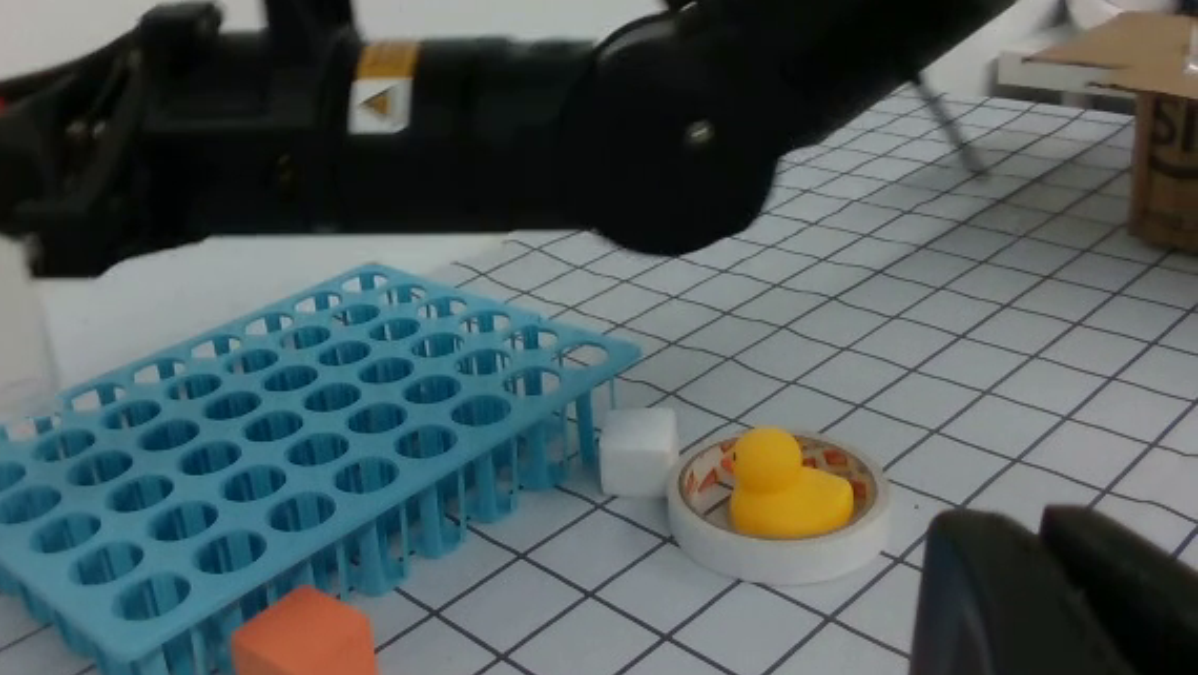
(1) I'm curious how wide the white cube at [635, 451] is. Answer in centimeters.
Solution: About 3.4 centimeters.
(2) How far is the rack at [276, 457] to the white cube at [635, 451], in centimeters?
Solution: Roughly 15.5 centimeters in a straight line.
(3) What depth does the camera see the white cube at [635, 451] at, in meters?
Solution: Around 0.564 meters.
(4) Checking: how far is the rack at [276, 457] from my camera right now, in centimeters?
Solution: Roughly 53.4 centimeters.
